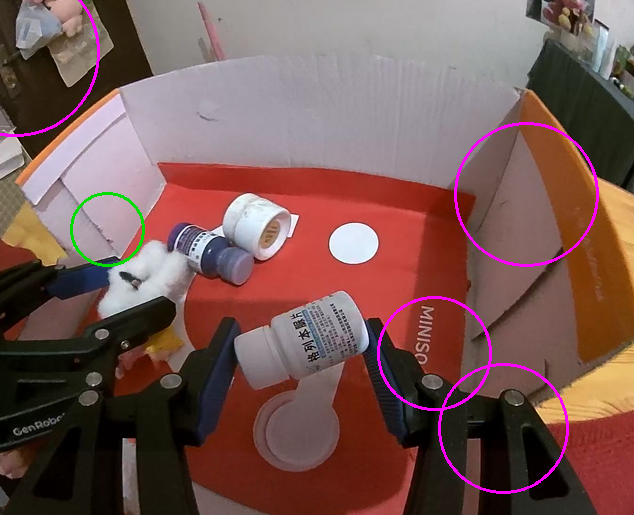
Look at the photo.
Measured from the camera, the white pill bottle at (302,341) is 10 cm away.
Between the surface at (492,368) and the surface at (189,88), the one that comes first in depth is the surface at (492,368).
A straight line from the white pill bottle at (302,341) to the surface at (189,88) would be 17 cm long.
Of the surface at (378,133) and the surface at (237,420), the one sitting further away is the surface at (378,133).
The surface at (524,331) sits 9 cm from the camera.
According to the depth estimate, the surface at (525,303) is 10 cm from the camera.
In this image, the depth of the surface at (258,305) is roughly 17 cm.
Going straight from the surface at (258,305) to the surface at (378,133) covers 12 cm.
